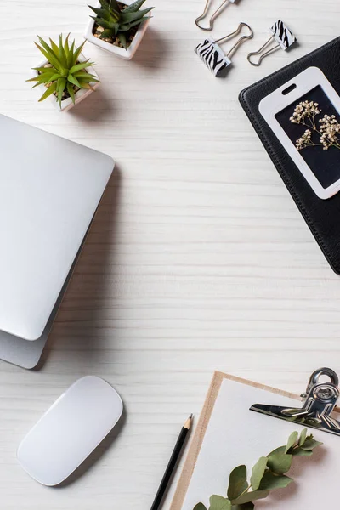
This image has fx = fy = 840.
Q: How far into the scene is the striped binder clip at pixel (218, 53), counting from the camera? In cm, please. A rough figure will do. Say it as you would aloud.
A: seventy-eight centimetres
Q: Depth to the white computer mouse at pixel (70, 430), please. In cm, please. A rough figure will do. Say it as you would aloud.
A: seventy-six centimetres
Q: What's the distance from my viewpoint to the point at (226, 31)? In cm, please. A rough figure will do. Say it as you would aloud.
A: seventy-nine centimetres
Q: Let me know the depth of the round green leaf at pixel (251, 497). In cm, please. A rough figure will do. Say it as you would aloud.
A: seventy-four centimetres
Q: Depth reading at the square white planter at pixel (77, 94)? In cm, please. A rough figure will do. Say it as you would aloud.
A: seventy-seven centimetres
Q: Estimate depth: the succulent plant at pixel (62, 70). In cm, please. A rough figure will do. Say it as you would aloud.
A: seventy-four centimetres
Q: Please tell me the depth of the point at (144, 203) as seen from the camera. In cm, please. A rough figure will do. Say it as you would aloud.
A: seventy-eight centimetres
